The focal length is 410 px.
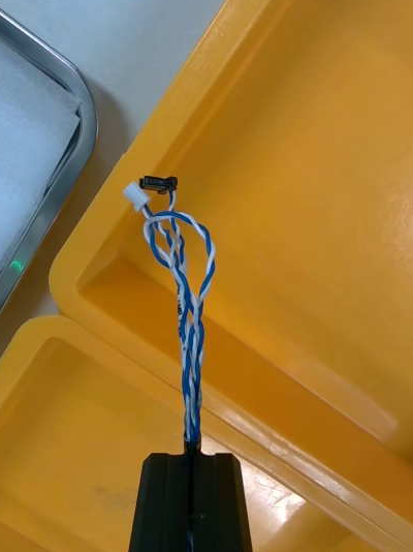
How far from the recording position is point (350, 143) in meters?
0.243

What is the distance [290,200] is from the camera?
258 mm

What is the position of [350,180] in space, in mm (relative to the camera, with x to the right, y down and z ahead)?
(88, -59, 251)

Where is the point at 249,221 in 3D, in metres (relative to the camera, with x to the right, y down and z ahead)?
(0.028, -0.035, 0.265)

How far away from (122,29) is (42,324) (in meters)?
0.176

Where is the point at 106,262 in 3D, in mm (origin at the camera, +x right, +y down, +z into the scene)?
(-63, -9, 257)

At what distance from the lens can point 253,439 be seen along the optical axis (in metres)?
0.246

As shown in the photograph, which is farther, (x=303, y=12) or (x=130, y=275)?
(x=130, y=275)

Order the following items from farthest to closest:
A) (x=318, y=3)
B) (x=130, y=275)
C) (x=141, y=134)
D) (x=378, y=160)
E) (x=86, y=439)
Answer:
(x=86, y=439)
(x=130, y=275)
(x=378, y=160)
(x=318, y=3)
(x=141, y=134)

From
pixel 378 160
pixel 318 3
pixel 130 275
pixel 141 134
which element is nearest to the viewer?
pixel 141 134

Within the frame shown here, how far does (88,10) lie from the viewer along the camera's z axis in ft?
0.749

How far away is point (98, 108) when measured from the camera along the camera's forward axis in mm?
247

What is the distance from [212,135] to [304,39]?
73 mm

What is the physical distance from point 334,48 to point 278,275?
0.455ft

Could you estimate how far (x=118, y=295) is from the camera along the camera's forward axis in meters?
0.246

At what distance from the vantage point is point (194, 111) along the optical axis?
0.183 meters

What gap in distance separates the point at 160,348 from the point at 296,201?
0.124m

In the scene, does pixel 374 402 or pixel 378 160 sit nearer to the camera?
pixel 378 160

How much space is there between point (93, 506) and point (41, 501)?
0.163ft

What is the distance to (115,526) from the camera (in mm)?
376

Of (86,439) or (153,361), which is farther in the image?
(86,439)

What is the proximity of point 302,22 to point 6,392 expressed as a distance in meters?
0.278

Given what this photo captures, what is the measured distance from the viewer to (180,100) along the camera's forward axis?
7.15 inches
